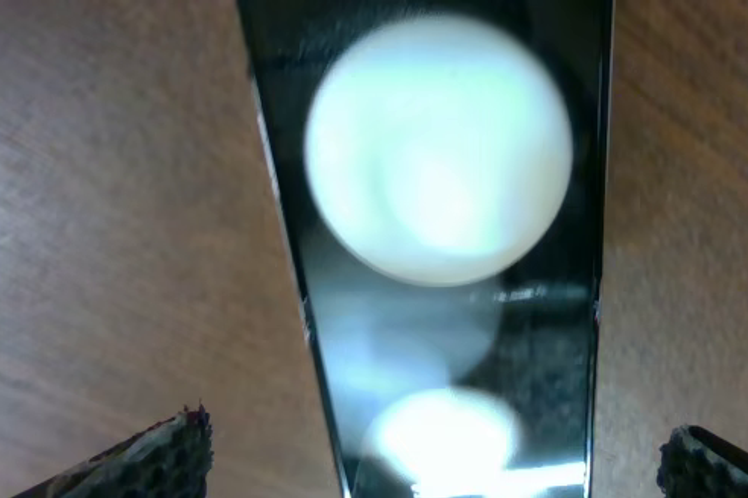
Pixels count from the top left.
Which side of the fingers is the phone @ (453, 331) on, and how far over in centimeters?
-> 0.3 cm right
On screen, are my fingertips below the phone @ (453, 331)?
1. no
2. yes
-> 2
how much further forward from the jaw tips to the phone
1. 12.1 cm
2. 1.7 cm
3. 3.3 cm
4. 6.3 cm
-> 3
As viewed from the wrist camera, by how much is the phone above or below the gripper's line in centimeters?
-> 0.6 cm up
